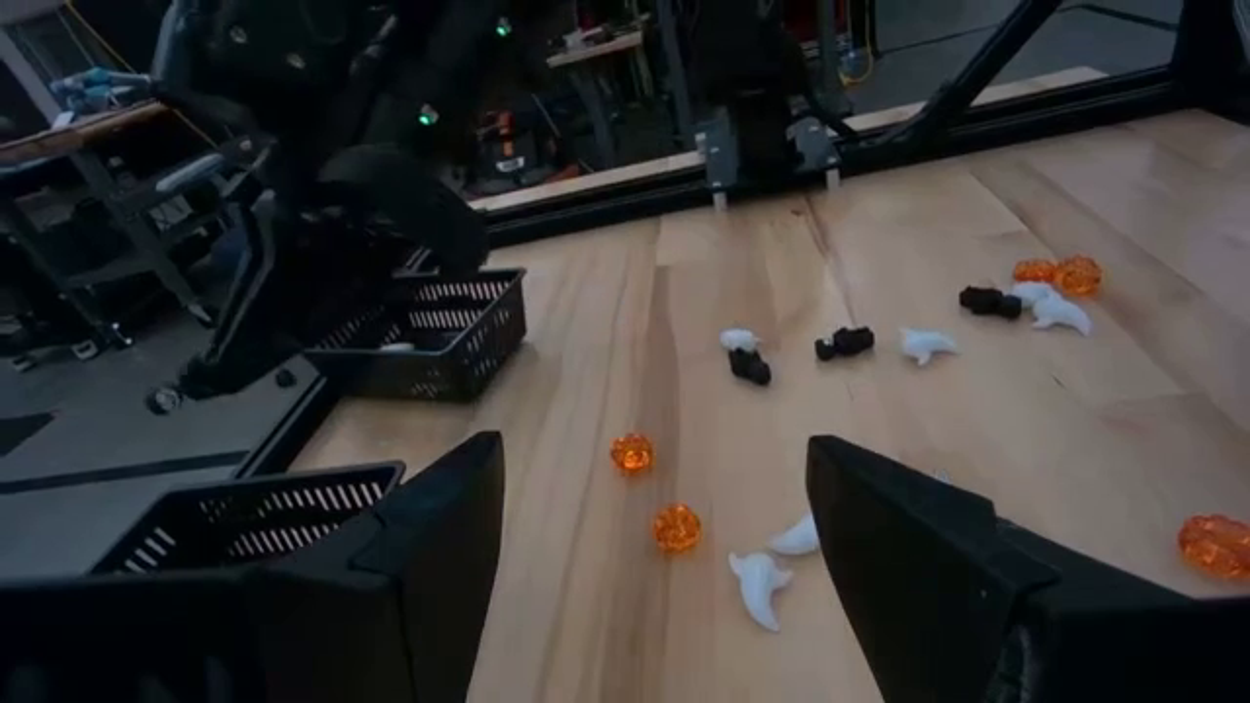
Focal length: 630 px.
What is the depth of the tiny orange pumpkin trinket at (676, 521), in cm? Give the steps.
Real size ≈ 2.3 cm
Endpoints: (676, 504), (676, 553)
Apparent size = 553 - 504 = 49 px
Depth = focal length · real size / apparent size = 630 · 2.3 / 49 = 29.6 cm
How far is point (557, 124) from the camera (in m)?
2.87
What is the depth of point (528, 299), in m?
0.56
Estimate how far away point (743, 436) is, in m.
0.35
